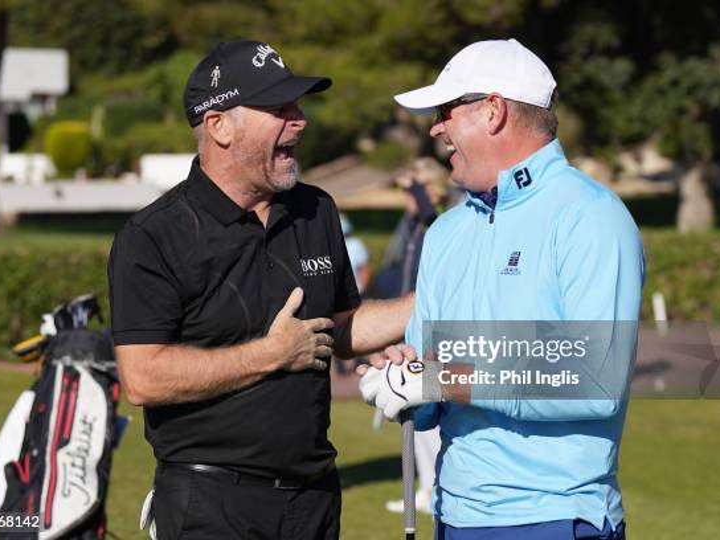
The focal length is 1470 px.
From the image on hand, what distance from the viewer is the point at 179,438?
4.39 m

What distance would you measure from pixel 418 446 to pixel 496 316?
6.16 meters

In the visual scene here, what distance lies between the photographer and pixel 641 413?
15334 millimetres

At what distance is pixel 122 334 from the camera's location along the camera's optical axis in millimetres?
4300

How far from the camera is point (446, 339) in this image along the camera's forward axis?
397 centimetres

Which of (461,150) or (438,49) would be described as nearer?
(461,150)

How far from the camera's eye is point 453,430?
4068 mm

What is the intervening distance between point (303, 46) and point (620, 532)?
92.8 ft

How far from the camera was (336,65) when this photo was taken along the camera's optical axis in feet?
97.4

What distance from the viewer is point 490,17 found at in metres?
28.7

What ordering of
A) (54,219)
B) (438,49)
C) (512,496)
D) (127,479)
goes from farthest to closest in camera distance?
(54,219)
(438,49)
(127,479)
(512,496)

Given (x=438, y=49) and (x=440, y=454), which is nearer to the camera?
(x=440, y=454)

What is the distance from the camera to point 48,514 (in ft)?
22.7

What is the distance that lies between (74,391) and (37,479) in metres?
0.45

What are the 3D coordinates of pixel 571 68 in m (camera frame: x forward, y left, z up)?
(31.88, -4.57, 4.37)

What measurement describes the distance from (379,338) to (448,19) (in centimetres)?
2509

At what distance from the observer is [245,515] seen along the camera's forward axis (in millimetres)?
4341

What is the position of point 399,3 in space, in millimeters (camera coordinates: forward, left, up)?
(29163, -774, 5287)

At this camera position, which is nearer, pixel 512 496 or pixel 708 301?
pixel 512 496

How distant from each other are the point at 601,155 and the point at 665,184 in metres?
24.0

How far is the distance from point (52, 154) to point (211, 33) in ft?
42.5

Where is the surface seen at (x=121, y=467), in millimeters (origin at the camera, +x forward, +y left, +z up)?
(11401, 1854, -1536)

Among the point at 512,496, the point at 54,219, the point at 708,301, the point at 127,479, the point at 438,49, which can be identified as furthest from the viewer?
the point at 54,219
